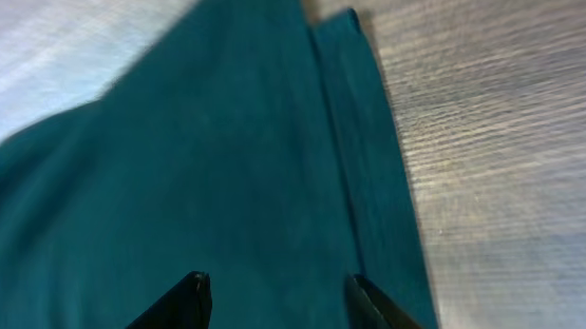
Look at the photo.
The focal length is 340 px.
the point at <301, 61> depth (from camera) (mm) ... 150
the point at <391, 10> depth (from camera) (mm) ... 138
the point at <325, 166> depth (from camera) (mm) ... 146
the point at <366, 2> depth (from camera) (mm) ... 142
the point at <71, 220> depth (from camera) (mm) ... 212
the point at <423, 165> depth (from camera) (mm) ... 133
